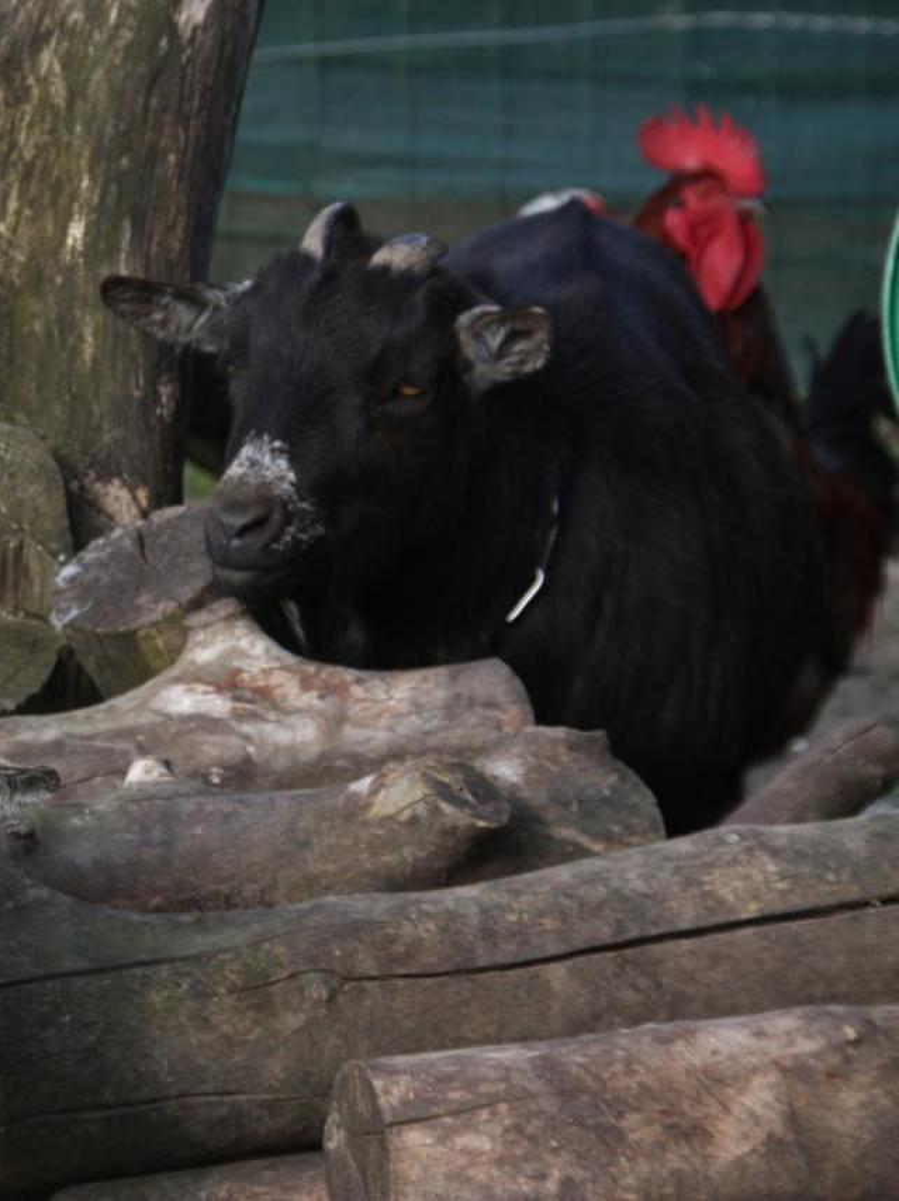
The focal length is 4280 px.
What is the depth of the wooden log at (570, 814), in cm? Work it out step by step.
Opposite edges: (448, 879), (665, 830)
Real size ≈ 38.0 cm
Apparent size = √((665 − 448)² + (879 − 830)²) = 222 px
Distance from the camera = focal length × real size / apparent size = 4280 × 38.0 / 222 = 732.6 cm
